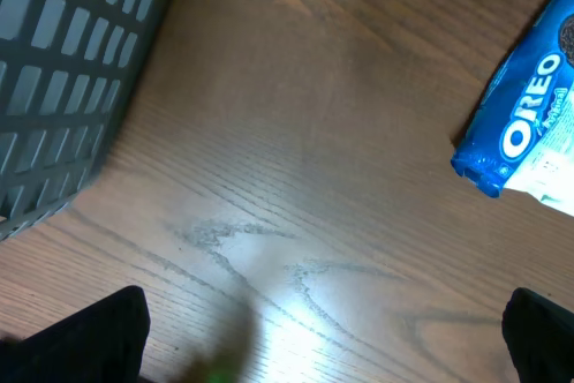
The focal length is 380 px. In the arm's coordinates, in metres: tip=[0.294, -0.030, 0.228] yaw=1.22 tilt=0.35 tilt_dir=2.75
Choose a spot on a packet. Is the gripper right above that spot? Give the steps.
Packet: pixel (523, 99)
Spot straight below the gripper: (317, 185)
Error right in the image ≈ 0.160 m
Error up in the image ≈ 0.073 m
Image right, in the arm's axes = (cos(yaw), sin(yaw)) = (cos(1.22), sin(1.22)) = (0.344, 0.939)
Image up, in the arm's axes = (-sin(yaw), cos(yaw)) = (-0.939, 0.344)
Move = error right × image right + error up × image up = 0.160 × (0.344, 0.939) + 0.073 × (-0.939, 0.344) = (-0.014, 0.175) m
New position = tip + move = (0.294, -0.030) + (-0.014, 0.175) = (0.280, 0.145) m
Distance to move = √((-0.014)² + 0.175²) = 0.176 m
Lined up (within 0.02 m)? 0.176 ≥ 0.02, so no
